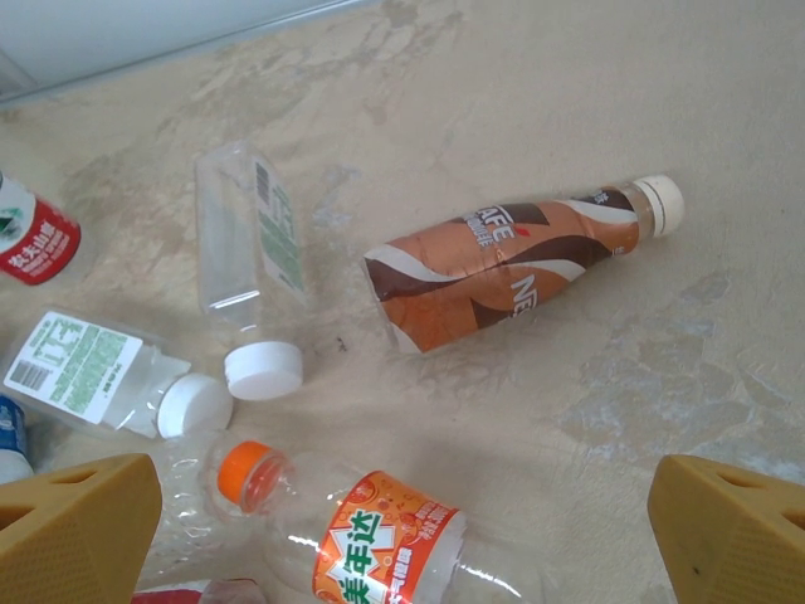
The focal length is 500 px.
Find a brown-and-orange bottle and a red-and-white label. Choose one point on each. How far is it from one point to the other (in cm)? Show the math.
Brown-and-orange bottle: pixel (448, 279), depth ≈ 23.1 cm
Red-and-white label: pixel (40, 238), depth ≈ 35.0 cm
Difference in the image plane ≈ 28.1 cm
Depth difference = 35.0 - 23.1 = 11.9 cm
Distance = sqrt(difference in the image plane^2 + depth difference^2) = sqrt(28.1^2 + 11.9^2) = 30.5 cm
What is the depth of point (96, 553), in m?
0.078
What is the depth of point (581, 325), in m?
0.263
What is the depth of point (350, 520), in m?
0.196
